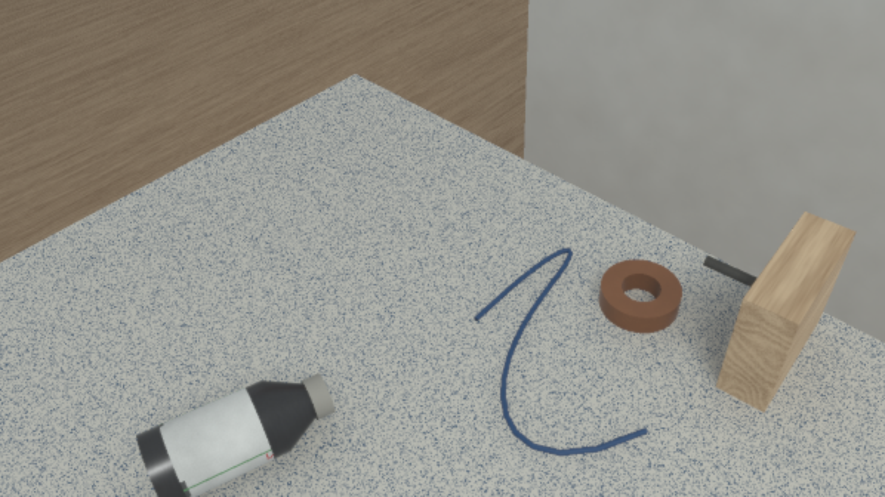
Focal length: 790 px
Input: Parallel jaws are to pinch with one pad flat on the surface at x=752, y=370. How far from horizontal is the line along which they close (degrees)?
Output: 0 deg
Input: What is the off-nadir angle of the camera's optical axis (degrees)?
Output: 47 deg
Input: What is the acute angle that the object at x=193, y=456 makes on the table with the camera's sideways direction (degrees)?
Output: 29 deg
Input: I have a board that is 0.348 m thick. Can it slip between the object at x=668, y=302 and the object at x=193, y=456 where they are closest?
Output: no
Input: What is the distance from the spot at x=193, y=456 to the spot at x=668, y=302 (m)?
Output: 0.370 m
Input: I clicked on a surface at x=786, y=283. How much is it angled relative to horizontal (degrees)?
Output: 0 deg
